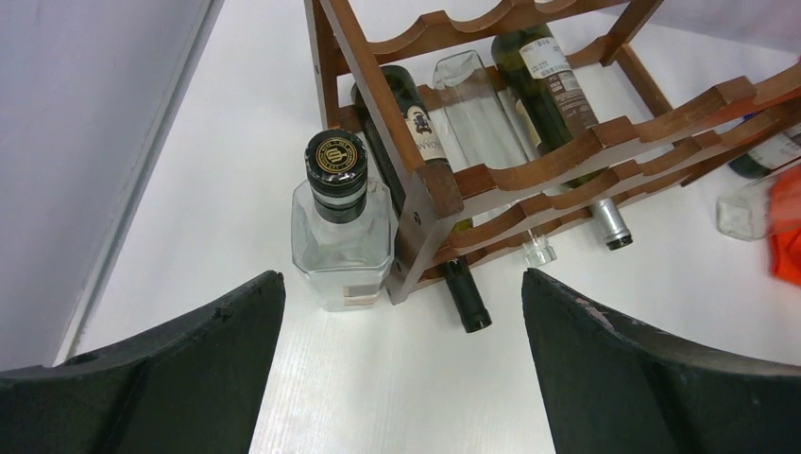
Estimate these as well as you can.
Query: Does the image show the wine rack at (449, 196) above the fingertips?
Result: Yep.
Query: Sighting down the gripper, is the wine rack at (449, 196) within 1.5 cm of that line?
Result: Nope
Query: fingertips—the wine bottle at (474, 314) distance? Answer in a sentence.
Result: Right now, the wine bottle at (474, 314) is 27.6 cm from the gripper tips.
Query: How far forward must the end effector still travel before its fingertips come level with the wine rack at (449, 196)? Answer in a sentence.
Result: Projected onto the approach axis, the distance from the fingertips to the wine rack at (449, 196) comes to 5.6 cm.
